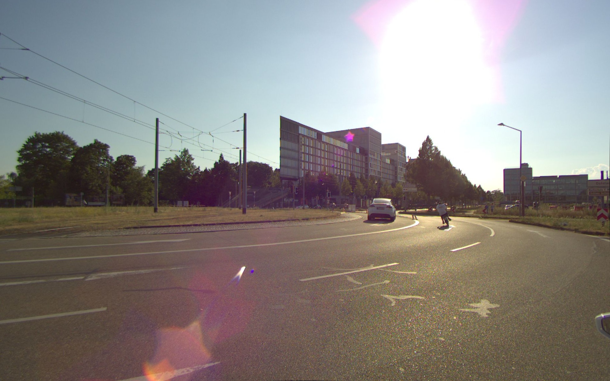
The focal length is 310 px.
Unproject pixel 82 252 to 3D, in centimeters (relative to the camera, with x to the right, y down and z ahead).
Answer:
(-567, 145, 789)

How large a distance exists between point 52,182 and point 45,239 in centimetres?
8598

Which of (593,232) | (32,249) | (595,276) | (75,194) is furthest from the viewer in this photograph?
(75,194)

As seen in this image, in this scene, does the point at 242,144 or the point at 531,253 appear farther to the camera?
the point at 242,144

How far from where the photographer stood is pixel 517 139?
3539 cm

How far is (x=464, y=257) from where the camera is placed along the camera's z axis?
309 inches

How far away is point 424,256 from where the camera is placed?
8.02 metres

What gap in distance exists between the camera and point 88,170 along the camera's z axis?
71.1 metres

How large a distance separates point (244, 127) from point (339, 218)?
12.9 m

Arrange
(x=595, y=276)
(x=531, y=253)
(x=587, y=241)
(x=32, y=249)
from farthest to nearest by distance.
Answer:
(x=587, y=241)
(x=531, y=253)
(x=32, y=249)
(x=595, y=276)

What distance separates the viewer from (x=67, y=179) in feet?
244

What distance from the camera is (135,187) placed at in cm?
6751

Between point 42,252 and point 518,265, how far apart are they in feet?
37.4

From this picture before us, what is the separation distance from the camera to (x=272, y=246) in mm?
9344

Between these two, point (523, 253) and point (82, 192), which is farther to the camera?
point (82, 192)

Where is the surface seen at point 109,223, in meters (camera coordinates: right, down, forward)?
(-9.64, 1.43, 15.25)

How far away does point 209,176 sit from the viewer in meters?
71.6

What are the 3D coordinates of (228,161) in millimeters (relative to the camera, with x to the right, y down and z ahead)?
(-18897, -7318, 74817)

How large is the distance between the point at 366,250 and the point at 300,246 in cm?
193

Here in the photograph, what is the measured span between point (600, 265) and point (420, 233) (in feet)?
20.5

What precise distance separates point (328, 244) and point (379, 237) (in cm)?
262

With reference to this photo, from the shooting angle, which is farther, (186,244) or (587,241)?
(587,241)

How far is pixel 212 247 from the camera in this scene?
8874 millimetres
